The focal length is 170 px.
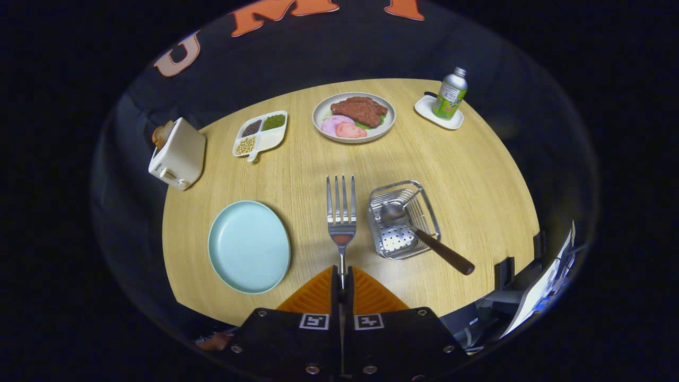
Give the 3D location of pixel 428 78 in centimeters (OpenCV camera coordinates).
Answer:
(35.4, -57.0, 48.7)

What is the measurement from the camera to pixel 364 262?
275 millimetres

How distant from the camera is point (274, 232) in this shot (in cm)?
30.2

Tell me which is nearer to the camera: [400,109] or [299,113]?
[400,109]

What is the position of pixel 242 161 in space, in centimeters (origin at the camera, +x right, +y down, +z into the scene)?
(-26.9, -10.9, 39.5)

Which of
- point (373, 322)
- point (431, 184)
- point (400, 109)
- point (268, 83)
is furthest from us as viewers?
point (268, 83)

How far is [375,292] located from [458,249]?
260 mm

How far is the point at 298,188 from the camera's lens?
345 mm

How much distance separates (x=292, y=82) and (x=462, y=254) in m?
0.794

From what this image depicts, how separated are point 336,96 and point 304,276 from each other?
19.76 inches

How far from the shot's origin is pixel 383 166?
13.42 inches

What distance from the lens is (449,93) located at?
0.930 ft

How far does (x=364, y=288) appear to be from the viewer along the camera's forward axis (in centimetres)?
10.3

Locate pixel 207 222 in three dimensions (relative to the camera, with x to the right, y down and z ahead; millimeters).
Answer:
(-352, 73, 342)

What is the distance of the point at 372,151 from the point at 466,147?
0.812 feet

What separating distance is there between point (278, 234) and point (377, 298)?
253 millimetres

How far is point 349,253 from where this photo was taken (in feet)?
0.932

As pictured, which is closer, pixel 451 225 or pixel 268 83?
pixel 451 225

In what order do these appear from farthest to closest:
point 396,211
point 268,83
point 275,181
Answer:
point 268,83 > point 275,181 > point 396,211

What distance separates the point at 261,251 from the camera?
29.4 cm

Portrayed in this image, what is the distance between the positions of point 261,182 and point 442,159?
41.0 centimetres

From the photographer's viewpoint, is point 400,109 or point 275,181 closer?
point 275,181

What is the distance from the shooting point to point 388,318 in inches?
2.44
